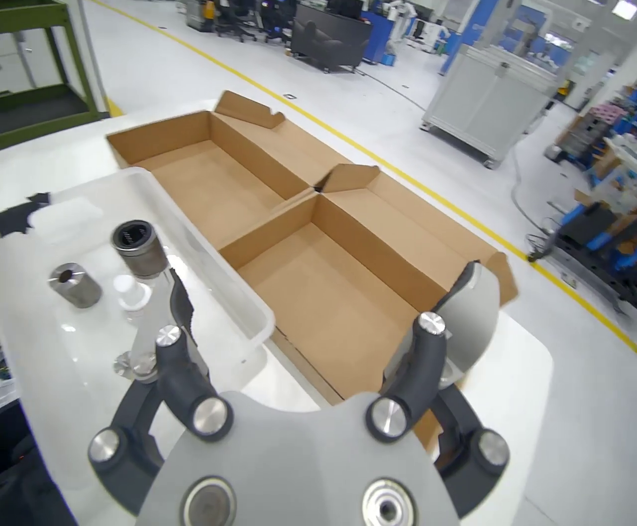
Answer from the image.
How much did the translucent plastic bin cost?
Can't tell from the photo.
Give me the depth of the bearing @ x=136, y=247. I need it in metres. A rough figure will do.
0.3
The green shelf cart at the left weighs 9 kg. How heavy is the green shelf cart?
The green shelf cart weighs 9 kg.
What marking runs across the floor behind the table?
A long yellow line runs across the floor.
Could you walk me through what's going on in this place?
A grey and black gripper reaches over a white table that holds a translucent plastic bin and open cardboard boxes. The bin has a couple of metal cylinders and a small white bottle in it. Behind the table is a bright workshop or lab with carts, chairs and equipment on a pale floor.
